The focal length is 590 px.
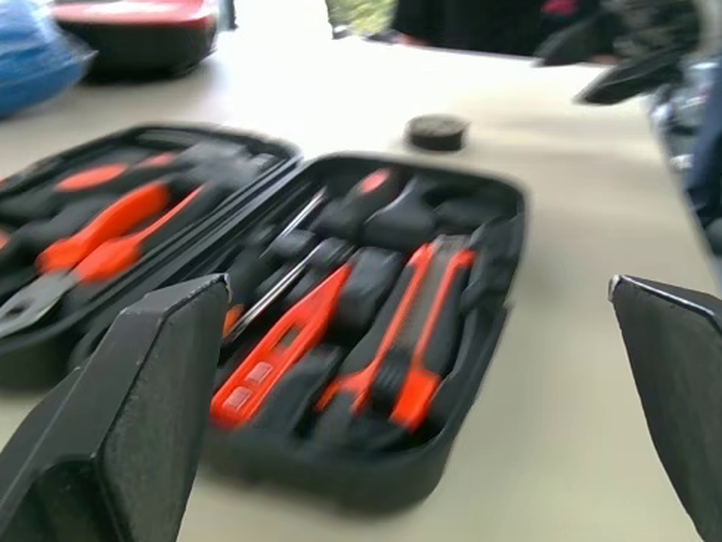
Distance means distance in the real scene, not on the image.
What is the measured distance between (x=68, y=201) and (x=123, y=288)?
10.6 centimetres

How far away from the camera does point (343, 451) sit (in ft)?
0.595

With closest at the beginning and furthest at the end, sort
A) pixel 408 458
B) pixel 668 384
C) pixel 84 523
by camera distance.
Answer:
pixel 84 523 → pixel 668 384 → pixel 408 458

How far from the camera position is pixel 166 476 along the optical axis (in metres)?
0.074

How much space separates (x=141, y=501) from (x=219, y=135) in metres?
0.376

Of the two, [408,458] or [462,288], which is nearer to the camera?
[408,458]

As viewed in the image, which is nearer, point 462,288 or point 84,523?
point 84,523

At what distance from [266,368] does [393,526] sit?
0.226 feet

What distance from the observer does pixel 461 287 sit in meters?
0.265

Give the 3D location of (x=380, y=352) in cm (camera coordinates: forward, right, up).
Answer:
(22.3, 0.7, -3.1)

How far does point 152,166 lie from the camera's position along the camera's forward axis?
14.04 inches

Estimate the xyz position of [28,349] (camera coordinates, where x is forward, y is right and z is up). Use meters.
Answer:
(0.214, -0.121, -0.029)

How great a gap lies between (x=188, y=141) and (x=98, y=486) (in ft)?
1.245

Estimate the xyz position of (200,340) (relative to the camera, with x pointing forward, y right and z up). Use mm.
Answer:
(89, -24, -11)

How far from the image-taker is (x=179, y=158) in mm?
377

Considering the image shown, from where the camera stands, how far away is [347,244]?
0.997 ft

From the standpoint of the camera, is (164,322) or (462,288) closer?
(164,322)

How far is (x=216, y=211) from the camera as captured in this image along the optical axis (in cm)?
30.2

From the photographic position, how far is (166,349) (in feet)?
0.245

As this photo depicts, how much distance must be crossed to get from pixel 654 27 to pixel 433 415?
37.4 cm

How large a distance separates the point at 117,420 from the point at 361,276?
0.204m

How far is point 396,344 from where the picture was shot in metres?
0.226

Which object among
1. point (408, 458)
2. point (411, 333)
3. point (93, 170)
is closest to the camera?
point (408, 458)
